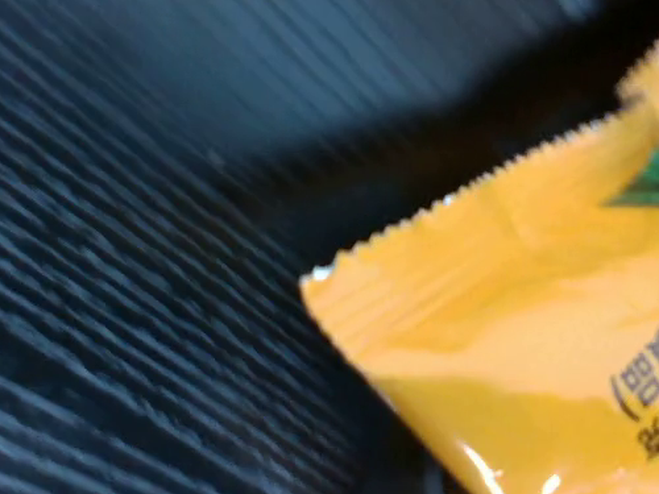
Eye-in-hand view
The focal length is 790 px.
### Order the spot at pixel x=24, y=345 and the spot at pixel x=421, y=412 by distance to the camera: which is closest? Return JSON.
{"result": "spot at pixel x=421, y=412"}

### What depth would a depth sensor at the camera report for the spot at pixel x=316, y=368 (cm)? Round it. Return JSON.
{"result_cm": 17}

### Range to the spot at pixel x=52, y=108 (cm)? Round it. Return JSON.
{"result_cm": 14}

### How far is the spot at pixel x=20, y=24 from me, looking through this camera (cm)? Round it. Return JSON.
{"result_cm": 14}

